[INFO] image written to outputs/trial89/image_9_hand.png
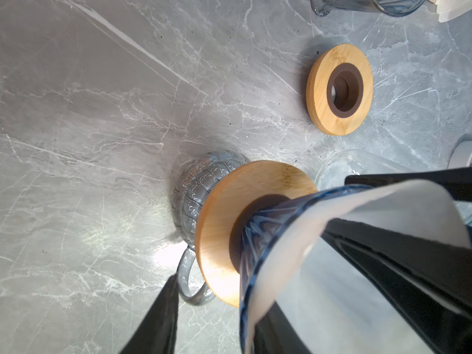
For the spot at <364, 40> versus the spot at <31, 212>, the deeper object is the spot at <364, 40>.
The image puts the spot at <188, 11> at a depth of 19.2cm.
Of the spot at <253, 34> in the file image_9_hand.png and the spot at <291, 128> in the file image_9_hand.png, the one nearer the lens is the spot at <253, 34> in the file image_9_hand.png.
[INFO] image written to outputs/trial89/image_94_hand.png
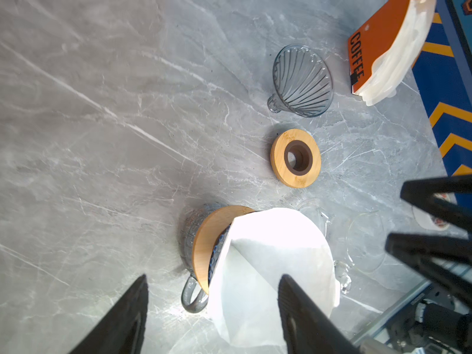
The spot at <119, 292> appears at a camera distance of 26.5cm.
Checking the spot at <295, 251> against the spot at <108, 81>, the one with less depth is the spot at <295, 251>.
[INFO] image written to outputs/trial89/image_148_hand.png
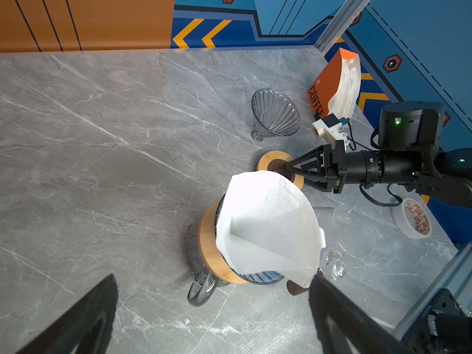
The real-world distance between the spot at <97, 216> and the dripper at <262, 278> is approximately 25.9cm.
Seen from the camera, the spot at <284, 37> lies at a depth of 67.6cm.
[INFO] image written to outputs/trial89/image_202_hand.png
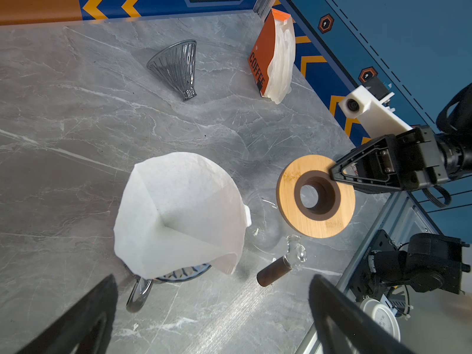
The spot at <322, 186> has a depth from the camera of 28.6cm.
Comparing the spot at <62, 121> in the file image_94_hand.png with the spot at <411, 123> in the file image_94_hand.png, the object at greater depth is the spot at <411, 123> in the file image_94_hand.png.
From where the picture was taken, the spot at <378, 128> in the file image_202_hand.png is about 30.1cm away.
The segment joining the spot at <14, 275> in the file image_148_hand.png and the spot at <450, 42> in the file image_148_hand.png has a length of 99.1cm.
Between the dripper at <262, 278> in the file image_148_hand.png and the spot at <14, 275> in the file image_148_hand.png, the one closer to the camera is the dripper at <262, 278> in the file image_148_hand.png.
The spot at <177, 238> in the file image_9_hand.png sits 22.6cm from the camera.
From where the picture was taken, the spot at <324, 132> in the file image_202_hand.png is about 61.6cm away.
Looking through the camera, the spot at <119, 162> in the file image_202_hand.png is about 31.6cm away.
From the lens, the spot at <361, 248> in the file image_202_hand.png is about 51.2cm away.
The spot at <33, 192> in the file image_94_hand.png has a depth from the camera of 23.5cm.
